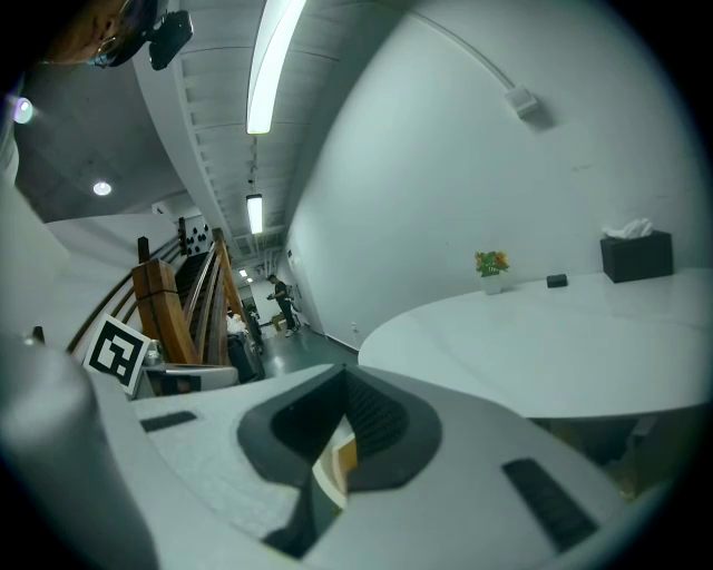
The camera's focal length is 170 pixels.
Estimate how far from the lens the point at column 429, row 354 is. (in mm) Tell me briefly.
The camera is separated from the point at column 429, row 354 by 331 millimeters.
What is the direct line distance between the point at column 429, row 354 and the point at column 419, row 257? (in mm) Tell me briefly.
Straight-line distance, the point at column 429, row 354 to the point at column 419, row 257: 643 millimeters.
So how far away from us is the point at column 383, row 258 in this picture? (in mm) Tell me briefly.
The camera is separated from the point at column 383, row 258 by 1122 millimeters.
